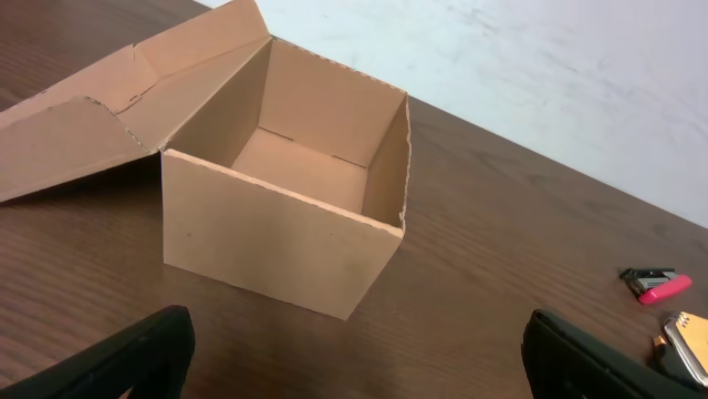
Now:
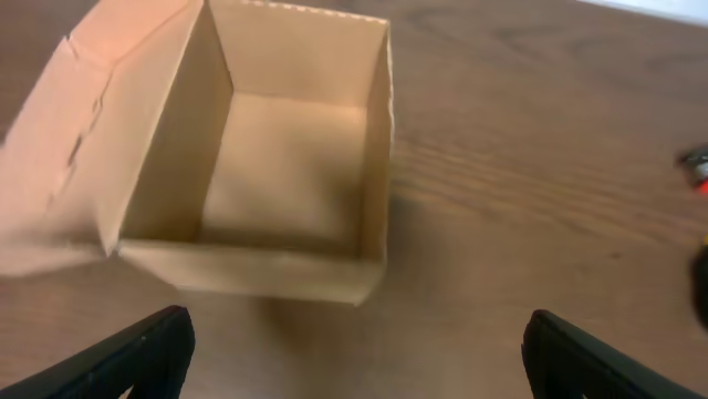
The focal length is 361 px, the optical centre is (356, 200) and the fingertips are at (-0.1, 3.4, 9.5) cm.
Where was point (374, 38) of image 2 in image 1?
[394, 101]
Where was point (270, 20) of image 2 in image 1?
[314, 69]
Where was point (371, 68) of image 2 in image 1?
[385, 126]
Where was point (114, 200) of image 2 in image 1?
[163, 127]
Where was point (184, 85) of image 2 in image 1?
[229, 93]
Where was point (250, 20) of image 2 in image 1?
[299, 65]
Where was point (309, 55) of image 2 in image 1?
[335, 107]
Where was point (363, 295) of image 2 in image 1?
[359, 299]
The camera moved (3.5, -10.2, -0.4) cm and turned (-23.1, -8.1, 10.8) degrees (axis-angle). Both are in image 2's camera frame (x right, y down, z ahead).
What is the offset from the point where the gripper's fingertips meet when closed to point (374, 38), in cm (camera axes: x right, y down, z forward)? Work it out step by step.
In image 1: (394, 101)
Lens distortion: small
Corrected for the turn = (394, 101) rotated by (23.1, 8.1, -10.8) degrees = (422, -104)
Parallax in y = -104 − 38 = -142 px
Pixels from centre = -104 − 200 = -304 px
Depth = (focal length × move down − pixels from centre × move ahead) ÷ parallax = (361 × (-10.2) − (-304) × (-0.4)) ÷ (-142) = (-3682.2 − 121.6) ÷ (-142) = -3803.8 ÷ (-142) = 26.8 cm
Right of the camera = (x − centre x) × depth ÷ focal length = (374 − 356) × 26.8 ÷ 361 = 1.3 cm
Down from the camera = (y − centre y) × depth ÷ focal length = (38 − 200) × 26.8 ÷ 361 = -12.0 cm
Offset = (right, down, depth) − fingertips = (1.3, -12.0, 26.8) − (-0.1, 3.4, 9.5) = (1.4, -15.4, 17.3) cm
Between the fingers? no
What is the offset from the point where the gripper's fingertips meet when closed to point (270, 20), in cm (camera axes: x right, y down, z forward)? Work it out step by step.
In image 1: (314, 69)
Lens distortion: small
Corrected for the turn = (314, 69) rotated by (23.1, 8.1, -10.8) degrees = (315, -123)
Parallax in y = -123 − 20 = -143 px
Pixels from centre = -123 − 200 = -323 px
Depth = (focal length × move down − pixels from centre × move ahead) ÷ parallax = (361 × (-10.2) − (-323) × (-0.4)) ÷ (-143) = (-3682.2 − 129.2) ÷ (-143) = -3811.4 ÷ (-143) = 26.7 cm
Right of the camera ≈ -6.4 cm
Down from the camera ≈ -13.5 cm
Offset = (right, down, depth) − fingertips = (-6.4, -13.5, 26.7) − (-0.1, 3.4, 9.5) = (-6.3, -16.9, 17.2) cm
Between the fingers? no
